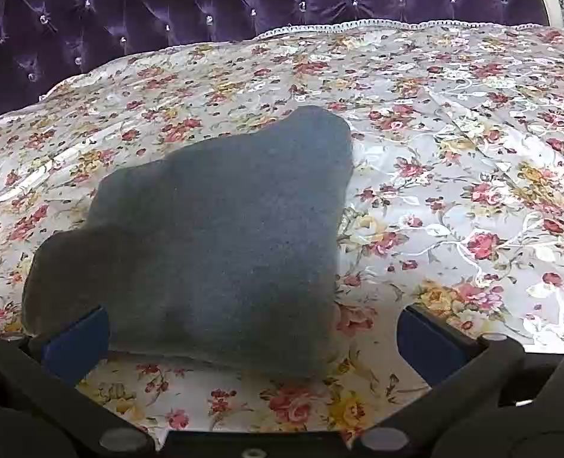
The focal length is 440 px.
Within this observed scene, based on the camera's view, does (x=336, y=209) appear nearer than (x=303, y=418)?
No

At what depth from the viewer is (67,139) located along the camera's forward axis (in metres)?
0.52

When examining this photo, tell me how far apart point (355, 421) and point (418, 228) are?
0.14 meters

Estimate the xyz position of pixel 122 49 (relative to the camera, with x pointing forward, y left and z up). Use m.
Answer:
(0.791, 0.315, 0.356)

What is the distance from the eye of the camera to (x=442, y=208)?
0.964 feet

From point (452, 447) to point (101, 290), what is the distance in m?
0.21

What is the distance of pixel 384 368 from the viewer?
0.693ft

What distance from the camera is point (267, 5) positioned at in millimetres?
728

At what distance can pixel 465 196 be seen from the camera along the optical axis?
0.30 m

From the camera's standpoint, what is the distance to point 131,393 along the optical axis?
22.7cm

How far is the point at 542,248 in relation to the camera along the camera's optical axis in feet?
0.78

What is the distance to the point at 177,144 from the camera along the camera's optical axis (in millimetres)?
452

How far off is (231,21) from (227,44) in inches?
3.36

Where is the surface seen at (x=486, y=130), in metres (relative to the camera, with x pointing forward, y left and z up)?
(0.384, -0.196, 0.091)

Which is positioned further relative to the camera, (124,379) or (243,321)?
(124,379)

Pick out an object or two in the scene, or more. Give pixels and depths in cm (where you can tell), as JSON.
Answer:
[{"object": "floral cover", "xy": [518, 186]}, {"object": "folded grey cloth", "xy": [215, 246], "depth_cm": 24.8}]

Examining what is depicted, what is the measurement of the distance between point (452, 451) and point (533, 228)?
0.787ft

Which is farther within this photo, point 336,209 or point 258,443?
point 336,209
